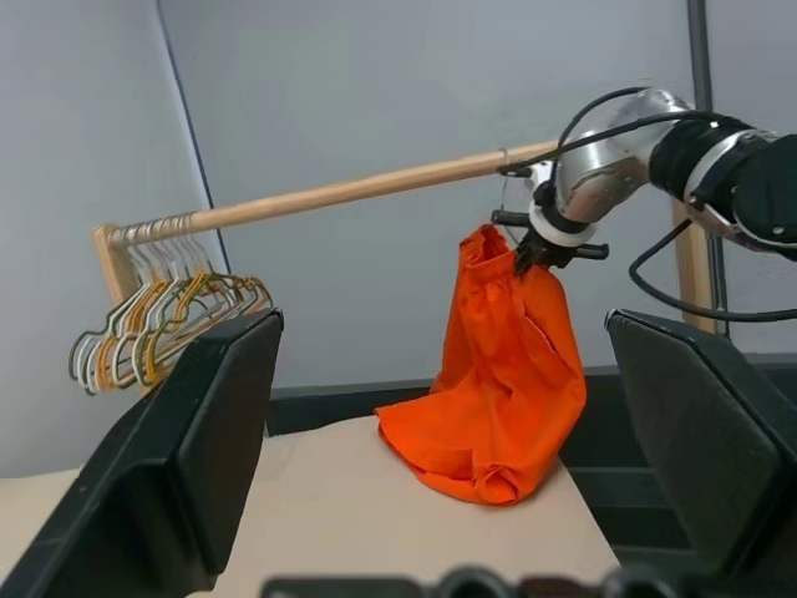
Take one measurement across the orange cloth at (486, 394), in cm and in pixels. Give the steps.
Actual size ≈ 24.8 cm
Opposite edges: (438, 490), (548, 272)
Size in pixels = √((548 − 438)² + (490 − 272)²) = 244 px
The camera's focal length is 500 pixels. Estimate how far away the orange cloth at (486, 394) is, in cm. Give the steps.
Depth = focal length × actual size ÷ size in pixels = 500 × 24.8 ÷ 244 = 50.8 cm
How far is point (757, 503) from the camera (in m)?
0.063
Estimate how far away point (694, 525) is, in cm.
7.5
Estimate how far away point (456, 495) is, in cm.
46.9
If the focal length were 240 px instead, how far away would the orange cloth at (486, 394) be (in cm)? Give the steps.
Depth = focal length × actual size ÷ size in pixels = 240 × 24.8 ÷ 244 = 24.4 cm
